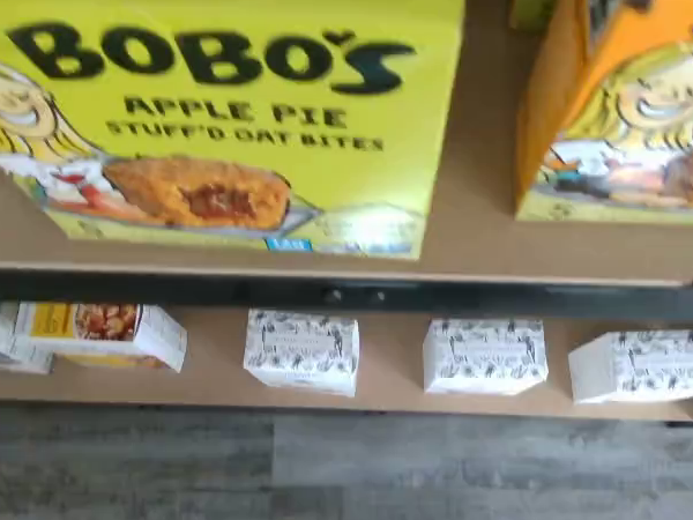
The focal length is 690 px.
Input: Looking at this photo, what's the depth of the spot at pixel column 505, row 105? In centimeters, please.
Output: I'd say 32.5 cm.
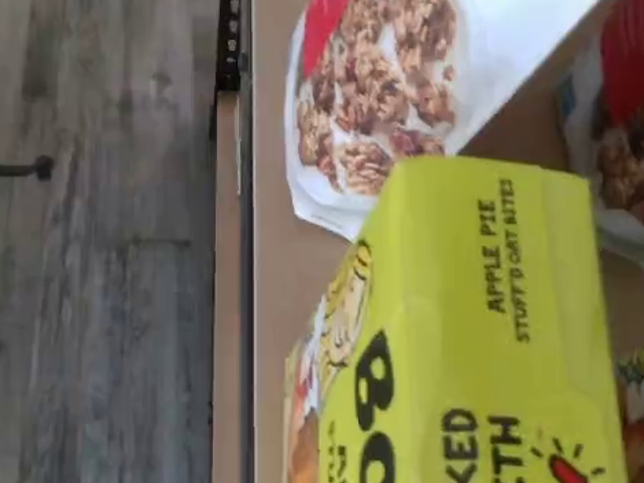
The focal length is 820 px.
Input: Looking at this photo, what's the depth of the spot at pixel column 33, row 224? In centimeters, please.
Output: I'd say 113.2 cm.
